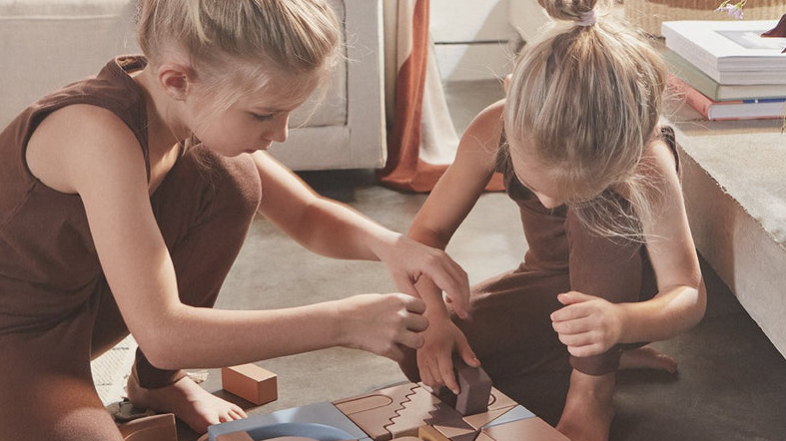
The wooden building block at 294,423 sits 209 centimetres from the camera.
